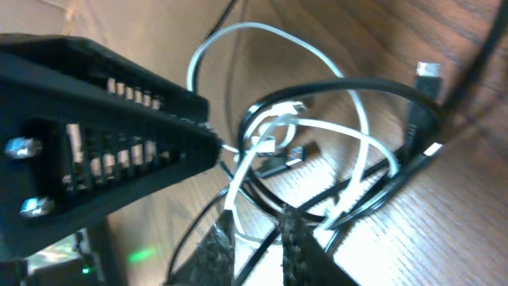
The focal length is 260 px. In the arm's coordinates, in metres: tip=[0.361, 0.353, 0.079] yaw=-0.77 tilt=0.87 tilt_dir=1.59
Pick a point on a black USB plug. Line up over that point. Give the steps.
Black USB plug: at (415, 121)
Spot straight below the gripper: (334, 215)
Offset right in the picture: about 0.045 m
Offset up in the picture: about 0.050 m
Picture right, in the arm's axes = (cos(yaw), sin(yaw)) = (cos(-0.77), sin(-0.77)) = (0.718, -0.696)
Picture up, in the arm's axes = (-sin(yaw), cos(yaw)) = (0.696, 0.718)
Move = offset right * picture right + offset up * picture up = 0.045 * (0.718, -0.696) + 0.050 * (0.696, 0.718) = (0.067, 0.005) m
Goal = tip + move = (0.361, 0.353) + (0.067, 0.005) = (0.428, 0.358) m
Length of the move = sqrt(0.067^2 + 0.005^2) = 0.067 m
Already lined up (within 0.02 m)? 0.067 >= 0.02, so no
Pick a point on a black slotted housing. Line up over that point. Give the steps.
Black slotted housing: at (69, 68)
Spot straight below the gripper: (334, 215)
Offset right in the picture: about -0.081 m
Offset up in the picture: about 0.073 m
Picture right, in the arm's axes = (cos(yaw), sin(yaw)) = (cos(-0.77), sin(-0.77)) = (0.718, -0.696)
Picture up, in the arm's axes = (-sin(yaw), cos(yaw)) = (0.696, 0.718)
Move = offset right * picture right + offset up * picture up = -0.081 * (0.718, -0.696) + 0.073 * (0.696, 0.718) = (-0.007, 0.109) m
Goal = tip + move = (0.361, 0.353) + (-0.007, 0.109) = (0.354, 0.462) m
Length of the move = sqrt((-0.007)^2 + 0.109^2) = 0.109 m
Already lined up (within 0.02 m)? 0.109 >= 0.02, so no
